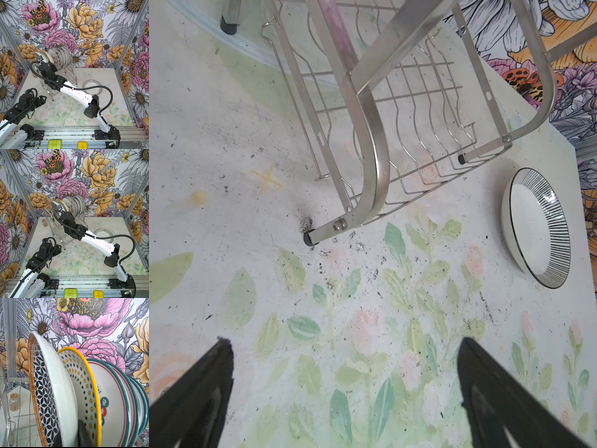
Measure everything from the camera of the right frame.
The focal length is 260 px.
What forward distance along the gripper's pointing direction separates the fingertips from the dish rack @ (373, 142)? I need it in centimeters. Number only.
8.3

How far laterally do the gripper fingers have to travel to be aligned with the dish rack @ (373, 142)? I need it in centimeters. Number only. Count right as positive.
1.3

